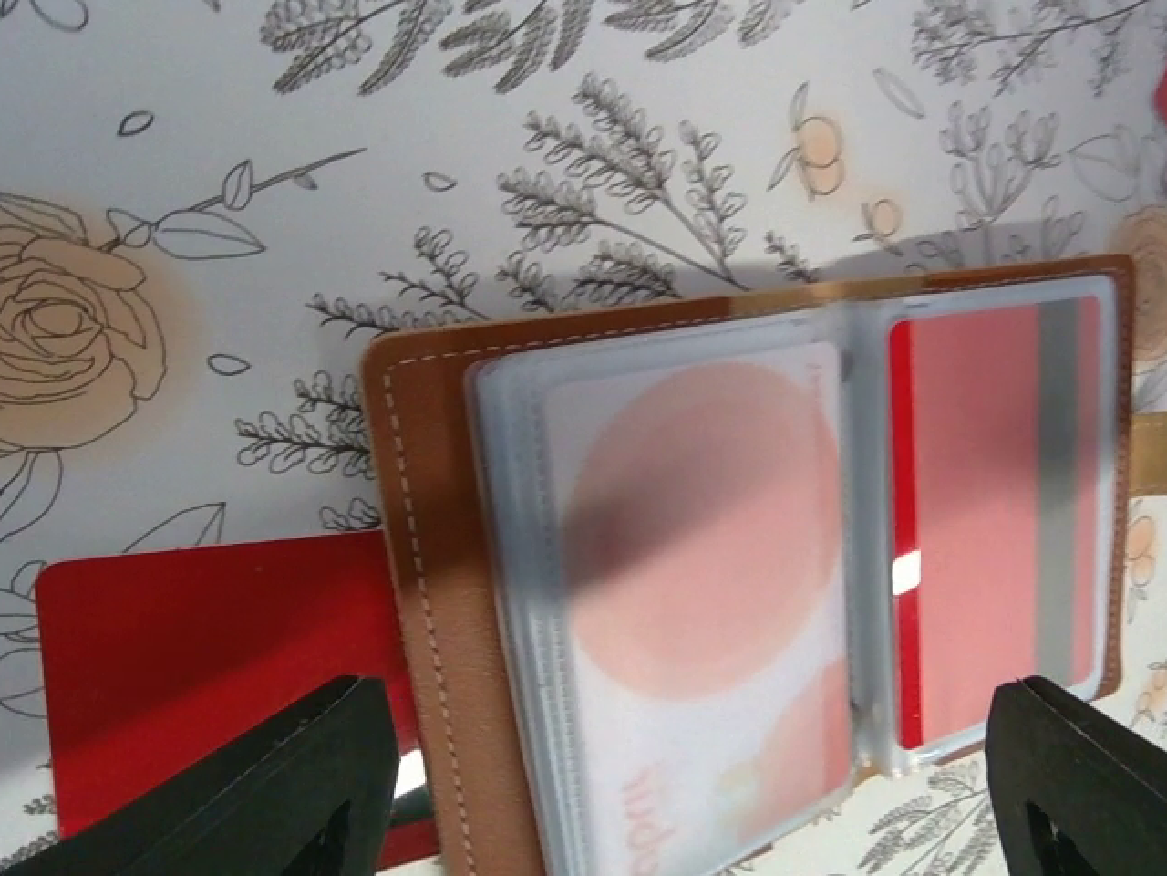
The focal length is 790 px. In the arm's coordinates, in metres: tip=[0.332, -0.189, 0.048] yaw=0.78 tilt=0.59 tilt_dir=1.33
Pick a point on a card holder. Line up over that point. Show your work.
Card holder: pixel (690, 475)
Where the gripper would land: (612, 651)
Gap right in the image: about 0.014 m
Gap up in the image: about 0.026 m
Image right, in the arm's axes = (cos(yaw), sin(yaw)) = (cos(0.78), sin(0.78)) = (0.711, 0.703)
Image up, in the arm's axes = (-sin(yaw), cos(yaw)) = (-0.703, 0.711)
Move = gap right * image right + gap up * image up = 0.014 * (0.711, 0.703) + 0.026 * (-0.703, 0.711) = (-0.008, 0.028) m
Goal = tip + move = (0.332, -0.189) + (-0.008, 0.028) = (0.324, -0.161) m
Length of the move = sqrt((-0.008)^2 + 0.028^2) = 0.029 m
Lined up before moving (within 0.02 m)? 0.029 >= 0.02, so no
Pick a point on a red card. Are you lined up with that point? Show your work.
Red card: pixel (196, 637)
Where the gripper would land: (612, 651)
Gap right in the image: about -0.053 m
Gap up in the image: about 0.007 m
Image right, in the arm's axes = (cos(yaw), sin(yaw)) = (cos(0.78), sin(0.78)) = (0.711, 0.703)
Image up, in the arm's axes = (-sin(yaw), cos(yaw)) = (-0.703, 0.711)
Move = gap right * image right + gap up * image up = -0.053 * (0.711, 0.703) + 0.007 * (-0.703, 0.711) = (-0.043, -0.032) m
Goal = tip + move = (0.332, -0.189) + (-0.043, -0.032) = (0.289, -0.221) m
Length of the move = sqrt((-0.043)^2 + (-0.032)^2) = 0.054 m
Lined up (within 0.02 m)? 0.054 >= 0.02, so no
